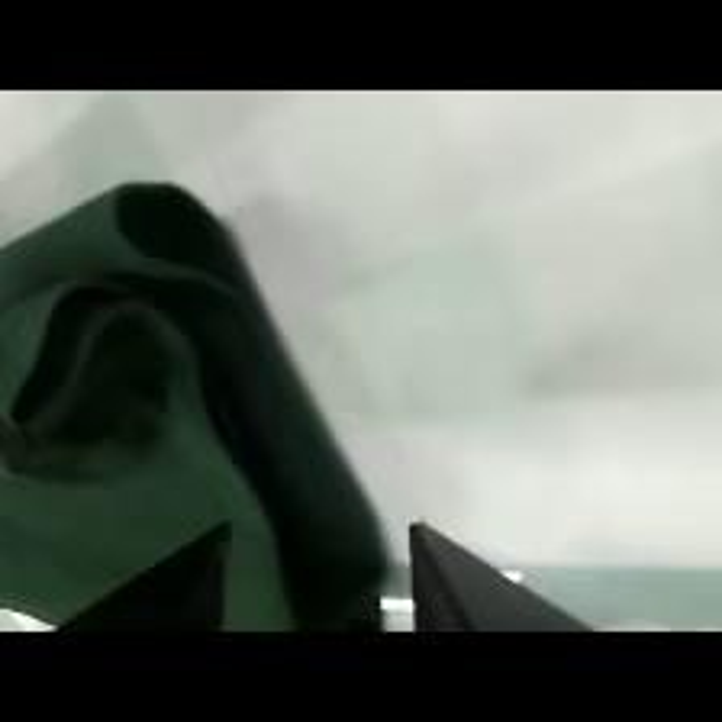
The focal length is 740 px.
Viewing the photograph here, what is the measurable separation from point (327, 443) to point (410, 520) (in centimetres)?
3.4

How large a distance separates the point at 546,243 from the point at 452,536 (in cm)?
9.3

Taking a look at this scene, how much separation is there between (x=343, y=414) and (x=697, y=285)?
0.334 ft

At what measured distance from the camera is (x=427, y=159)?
0.166 meters

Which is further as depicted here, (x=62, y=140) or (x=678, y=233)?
(x=62, y=140)

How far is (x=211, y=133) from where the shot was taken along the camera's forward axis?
19.8 centimetres

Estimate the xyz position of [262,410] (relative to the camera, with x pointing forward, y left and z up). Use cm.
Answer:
(22.9, 1.6, -0.3)

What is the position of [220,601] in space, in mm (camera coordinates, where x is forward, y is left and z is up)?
(181, 23, -49)

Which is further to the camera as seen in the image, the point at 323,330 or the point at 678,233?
the point at 323,330

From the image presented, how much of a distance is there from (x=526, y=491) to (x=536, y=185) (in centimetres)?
7.9

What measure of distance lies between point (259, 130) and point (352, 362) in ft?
0.216

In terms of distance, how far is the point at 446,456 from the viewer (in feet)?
0.665

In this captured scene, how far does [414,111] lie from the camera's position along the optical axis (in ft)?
0.535

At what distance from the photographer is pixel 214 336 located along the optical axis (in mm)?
226

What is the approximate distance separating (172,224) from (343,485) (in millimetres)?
94

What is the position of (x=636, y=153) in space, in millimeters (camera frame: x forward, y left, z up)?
(142, -62, 48)

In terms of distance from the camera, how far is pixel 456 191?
0.166 meters

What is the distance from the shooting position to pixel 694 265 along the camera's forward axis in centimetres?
14.5

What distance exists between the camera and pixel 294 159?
0.186 m

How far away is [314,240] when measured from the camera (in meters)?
0.195
